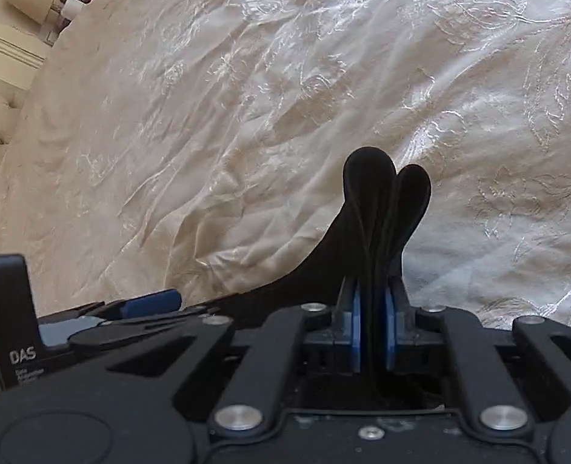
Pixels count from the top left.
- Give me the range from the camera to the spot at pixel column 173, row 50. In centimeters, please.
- About 56.1cm.
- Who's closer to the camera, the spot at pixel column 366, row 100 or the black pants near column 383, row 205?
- The black pants near column 383, row 205.
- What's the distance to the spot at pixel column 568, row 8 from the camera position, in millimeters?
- About 180mm.
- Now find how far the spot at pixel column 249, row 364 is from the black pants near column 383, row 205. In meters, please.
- About 0.080m.
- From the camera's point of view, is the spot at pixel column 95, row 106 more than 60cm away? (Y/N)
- Y.
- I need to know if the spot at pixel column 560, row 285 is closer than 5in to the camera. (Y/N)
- N.
